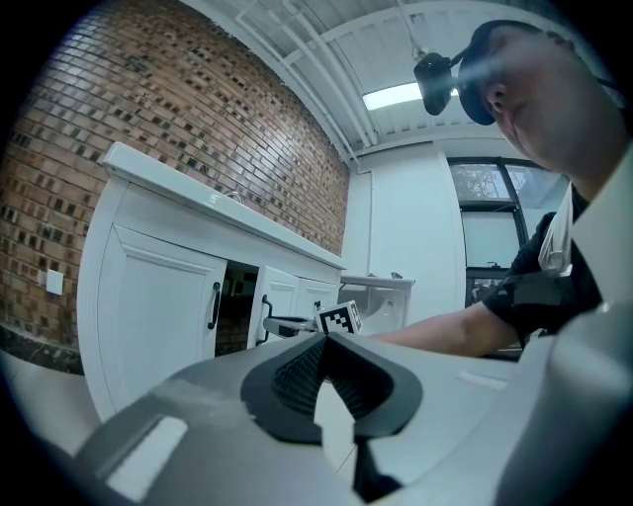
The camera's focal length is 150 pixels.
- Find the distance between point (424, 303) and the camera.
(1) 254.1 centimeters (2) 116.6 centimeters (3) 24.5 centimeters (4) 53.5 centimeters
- (2) 116.6 centimeters
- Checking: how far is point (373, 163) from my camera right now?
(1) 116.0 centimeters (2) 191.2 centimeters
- (2) 191.2 centimeters
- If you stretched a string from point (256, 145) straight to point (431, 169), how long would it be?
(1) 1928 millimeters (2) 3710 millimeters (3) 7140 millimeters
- (1) 1928 millimeters
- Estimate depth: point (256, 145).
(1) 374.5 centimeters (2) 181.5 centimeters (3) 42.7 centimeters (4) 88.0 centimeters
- (4) 88.0 centimeters
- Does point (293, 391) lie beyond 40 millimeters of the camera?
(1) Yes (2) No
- (1) Yes
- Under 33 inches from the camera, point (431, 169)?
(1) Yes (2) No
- (2) No
